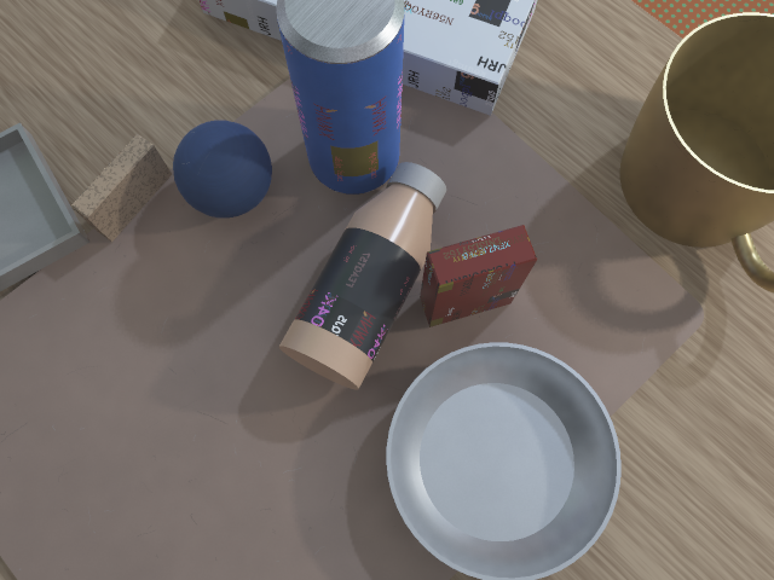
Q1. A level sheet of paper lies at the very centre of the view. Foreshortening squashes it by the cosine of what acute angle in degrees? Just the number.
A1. 17

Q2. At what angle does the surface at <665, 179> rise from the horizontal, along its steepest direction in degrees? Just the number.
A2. 88

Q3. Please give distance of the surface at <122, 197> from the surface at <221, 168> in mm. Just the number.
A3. 64

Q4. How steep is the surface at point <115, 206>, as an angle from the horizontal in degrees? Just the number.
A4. 90

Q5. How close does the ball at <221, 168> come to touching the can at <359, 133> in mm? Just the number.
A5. 20

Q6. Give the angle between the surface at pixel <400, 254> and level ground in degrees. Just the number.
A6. 33

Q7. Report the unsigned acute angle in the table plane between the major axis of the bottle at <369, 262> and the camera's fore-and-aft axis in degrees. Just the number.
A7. 27

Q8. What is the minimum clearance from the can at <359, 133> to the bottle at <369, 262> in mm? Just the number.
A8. 5

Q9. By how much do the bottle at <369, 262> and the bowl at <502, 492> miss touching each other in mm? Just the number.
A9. 22

